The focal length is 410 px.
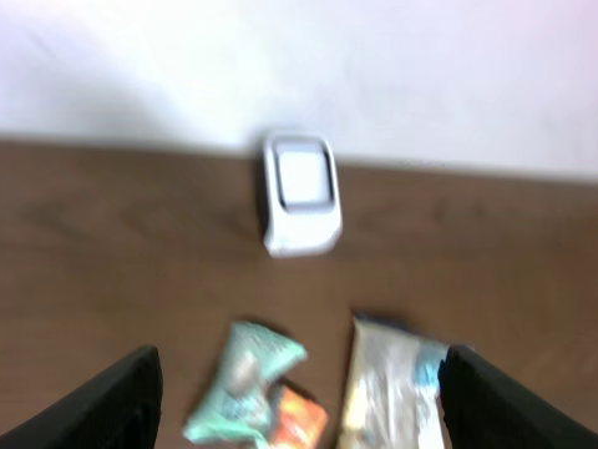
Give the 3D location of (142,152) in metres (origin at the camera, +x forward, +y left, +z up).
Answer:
(0.503, 0.195, 0.089)

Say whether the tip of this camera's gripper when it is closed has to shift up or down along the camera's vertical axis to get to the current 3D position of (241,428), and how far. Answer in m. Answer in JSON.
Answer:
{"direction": "down", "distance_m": 0.149}

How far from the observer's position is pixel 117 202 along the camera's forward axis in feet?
1.522

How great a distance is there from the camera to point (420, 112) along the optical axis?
53.2 cm

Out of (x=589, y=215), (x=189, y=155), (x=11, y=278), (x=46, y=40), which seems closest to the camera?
(x=46, y=40)

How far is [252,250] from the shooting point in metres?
0.494

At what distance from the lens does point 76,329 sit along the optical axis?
1.281ft

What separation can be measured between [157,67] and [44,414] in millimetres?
384

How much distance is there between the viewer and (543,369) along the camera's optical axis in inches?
21.98

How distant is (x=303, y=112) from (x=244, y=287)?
21.8 centimetres

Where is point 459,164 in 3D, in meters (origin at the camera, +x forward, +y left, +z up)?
(0.672, -0.266, 0.101)

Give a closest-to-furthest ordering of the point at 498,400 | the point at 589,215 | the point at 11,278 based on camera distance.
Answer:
the point at 498,400 → the point at 11,278 → the point at 589,215

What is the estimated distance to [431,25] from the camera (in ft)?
1.340

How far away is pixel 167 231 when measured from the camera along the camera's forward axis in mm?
468

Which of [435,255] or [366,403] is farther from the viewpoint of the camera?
[435,255]

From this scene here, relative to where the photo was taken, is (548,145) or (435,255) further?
(548,145)

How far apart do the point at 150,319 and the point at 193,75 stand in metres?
0.253

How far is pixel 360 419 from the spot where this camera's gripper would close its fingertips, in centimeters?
33.4

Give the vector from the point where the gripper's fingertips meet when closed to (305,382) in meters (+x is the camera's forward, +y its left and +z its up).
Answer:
(0.346, -0.008, -0.138)

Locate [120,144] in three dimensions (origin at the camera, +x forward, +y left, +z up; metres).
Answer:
(0.488, 0.217, 0.097)

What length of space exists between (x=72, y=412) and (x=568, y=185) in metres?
0.926

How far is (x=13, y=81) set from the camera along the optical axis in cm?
38.0

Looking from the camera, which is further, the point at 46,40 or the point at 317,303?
the point at 317,303

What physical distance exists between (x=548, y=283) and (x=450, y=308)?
0.211 metres

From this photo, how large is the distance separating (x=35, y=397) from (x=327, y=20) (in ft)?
1.423

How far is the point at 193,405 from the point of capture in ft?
1.296

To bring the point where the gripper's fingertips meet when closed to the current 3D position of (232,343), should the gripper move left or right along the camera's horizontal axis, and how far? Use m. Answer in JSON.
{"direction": "left", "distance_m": 0.067}
